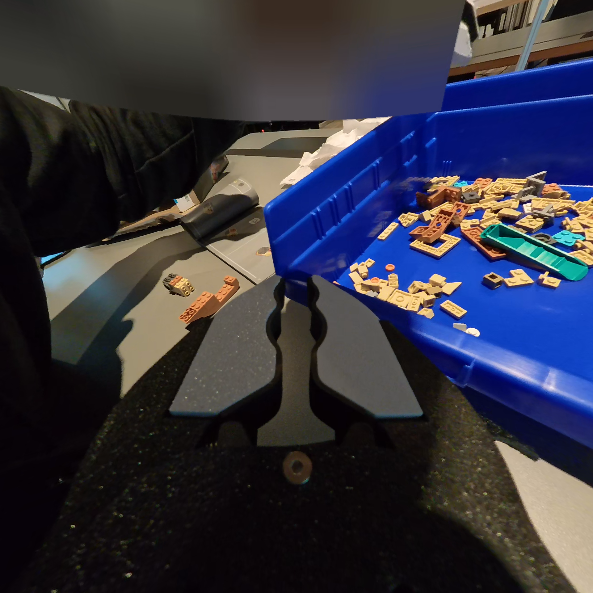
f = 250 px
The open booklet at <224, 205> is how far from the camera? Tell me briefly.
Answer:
Depth: 40.2 centimeters.
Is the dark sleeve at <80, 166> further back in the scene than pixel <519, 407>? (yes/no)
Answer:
Yes
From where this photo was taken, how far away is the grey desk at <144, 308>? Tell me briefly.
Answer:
Maybe 31.7 centimeters.
